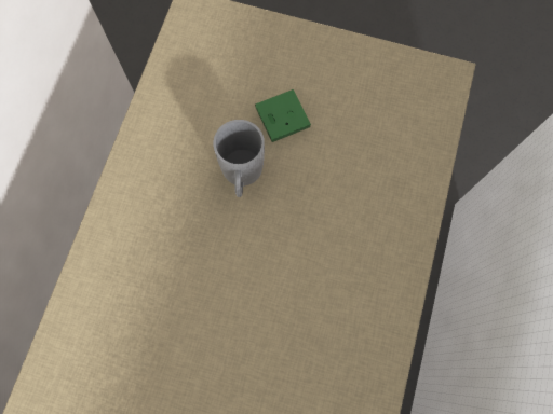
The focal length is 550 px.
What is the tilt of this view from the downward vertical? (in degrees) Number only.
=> 17
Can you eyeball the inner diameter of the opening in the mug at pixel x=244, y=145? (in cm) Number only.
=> 7.2
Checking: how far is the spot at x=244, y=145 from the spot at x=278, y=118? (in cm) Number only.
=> 8.0
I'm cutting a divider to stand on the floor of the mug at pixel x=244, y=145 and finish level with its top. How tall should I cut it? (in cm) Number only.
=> 10.4
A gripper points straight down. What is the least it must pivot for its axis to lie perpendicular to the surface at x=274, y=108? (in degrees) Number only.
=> 1
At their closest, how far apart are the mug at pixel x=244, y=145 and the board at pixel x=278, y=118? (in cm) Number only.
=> 3.2
